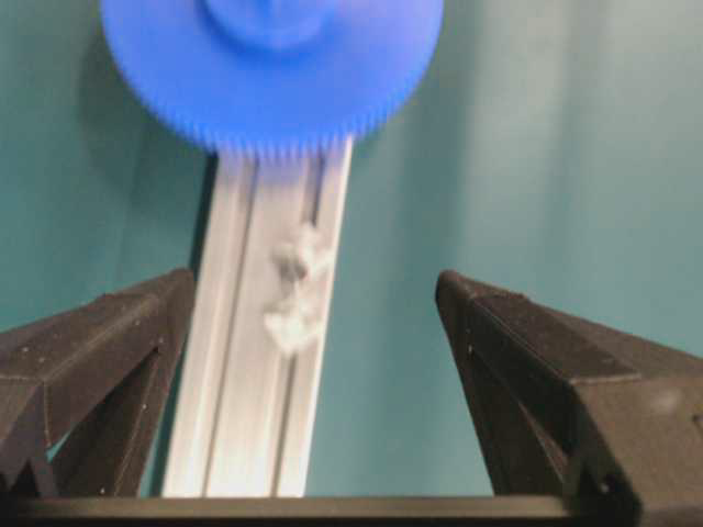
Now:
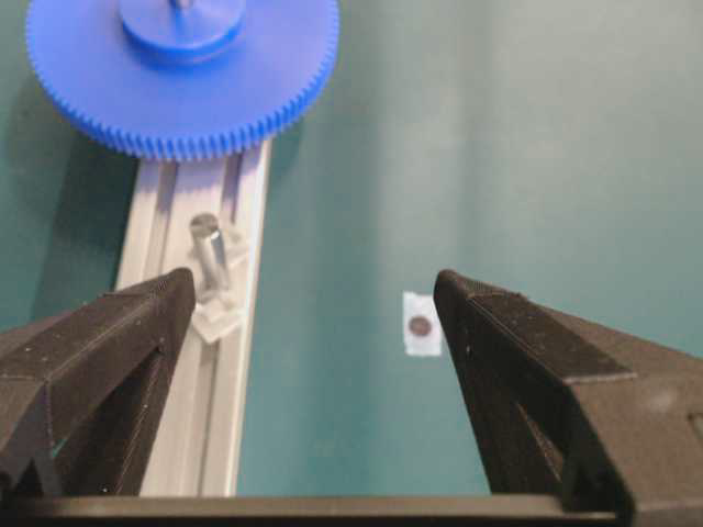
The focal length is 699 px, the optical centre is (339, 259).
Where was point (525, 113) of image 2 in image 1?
[636, 94]
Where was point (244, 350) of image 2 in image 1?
[320, 359]
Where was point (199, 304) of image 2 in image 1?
[277, 313]
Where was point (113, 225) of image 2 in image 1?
[191, 204]
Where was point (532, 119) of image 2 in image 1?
[643, 101]
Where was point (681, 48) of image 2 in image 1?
out of view
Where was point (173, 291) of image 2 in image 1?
on the gripper
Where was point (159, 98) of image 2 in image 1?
[244, 93]
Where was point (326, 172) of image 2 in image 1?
[412, 155]
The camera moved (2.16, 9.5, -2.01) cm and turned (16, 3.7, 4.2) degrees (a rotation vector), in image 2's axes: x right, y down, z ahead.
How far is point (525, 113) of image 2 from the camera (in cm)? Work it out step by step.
In image 1: (636, 94)
Lens distortion: small
Corrected for the turn = (636, 94) rotated by (-16, -3.7, -4.2) degrees = (571, 275)
Parallax in y = 275 − 113 = 162 px
Pixels from centre = 275 − 259 = 16 px
Depth = (focal length × move down − pixels from centre × move ahead) / parallax = (699 × 9.5 − 16 × (-2.01)) / 162 = (6640.5 − (-32.16)) / 162 = 6672.66 / 162 = 41.2 cm
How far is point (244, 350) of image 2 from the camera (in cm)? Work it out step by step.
In image 1: (320, 359)
Lens distortion: small
Corrected for the turn = (320, 359) rotated by (-16, -3.7, -4.2) degrees = (287, 576)
Parallax in y = 576 − 350 = 226 px
Pixels from centre = 576 − 259 = 317 px
Depth = (focal length × move down − pixels from centre × move ahead) / parallax = (699 × 9.5 − 317 × (-2.01)) / 226 = (6640.5 − (-637.17)) / 226 = 7277.67 / 226 = 32.2 cm
